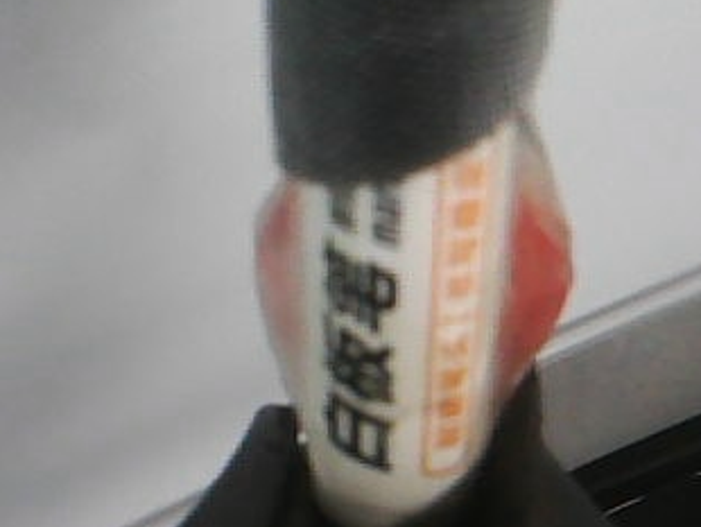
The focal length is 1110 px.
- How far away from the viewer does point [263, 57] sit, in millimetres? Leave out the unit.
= 183
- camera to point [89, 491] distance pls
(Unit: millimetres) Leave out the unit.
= 258
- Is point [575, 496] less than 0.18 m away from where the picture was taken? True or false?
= True.
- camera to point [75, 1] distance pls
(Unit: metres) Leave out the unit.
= 0.163
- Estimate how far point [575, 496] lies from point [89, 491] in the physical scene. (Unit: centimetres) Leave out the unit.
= 18.4
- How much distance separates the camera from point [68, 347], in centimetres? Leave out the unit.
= 22.3
